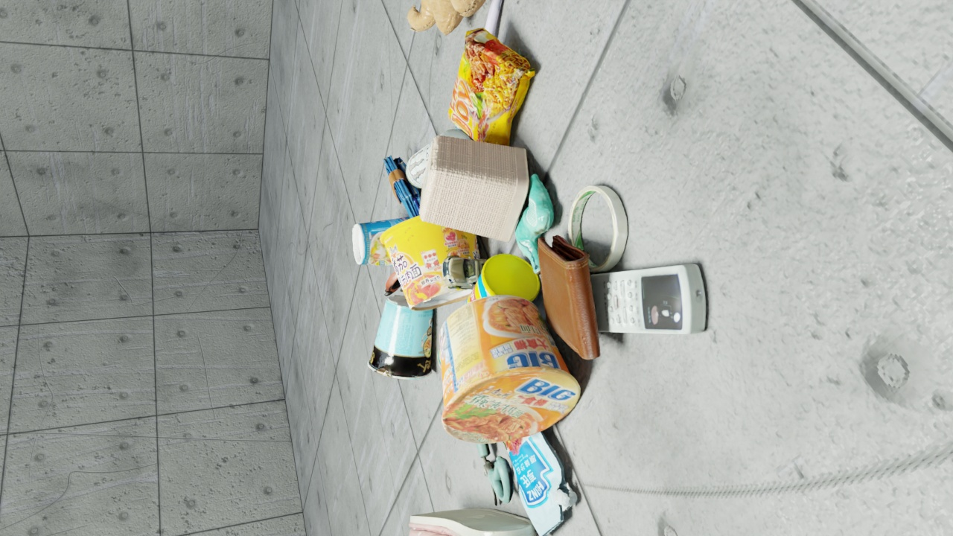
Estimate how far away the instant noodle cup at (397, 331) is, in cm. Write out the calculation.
Edge pixels: (401, 295), (401, 378)
True size ≈ 13.9 cm
Apparent size = 378 - 295 = 83 px
Focal length ≈ 680 px
Depth = focal length * true size / apparent size = 680 * 13.9 / 83 = 113.9 cm
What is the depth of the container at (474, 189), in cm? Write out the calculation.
Edge pixels: (425, 177), (527, 197)
True size ≈ 12.2 cm
Apparent size = sqrt((527 - 425)^2 + (197 - 177)^2) = 104 px
Depth = focal length * true size / apparent size = 680 * 12.2 / 104 = 79.8 cm
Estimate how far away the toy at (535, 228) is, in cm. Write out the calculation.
Edge pixels: (533, 174), (538, 274)
True size ≈ 11.4 cm
Apparent size = sqrt((538 - 533)^2 + (274 - 174)^2) = 100 px
Depth = focal length * true size / apparent size = 680 * 11.4 / 100 = 77.5 cm
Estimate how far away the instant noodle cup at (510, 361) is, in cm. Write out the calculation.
Edge pixels: (506, 295), (506, 442)
True size ≈ 16.3 cm
Apparent size = 442 - 295 = 147 px
Depth = focal length * true size / apparent size = 680 * 16.3 / 147 = 75.4 cm
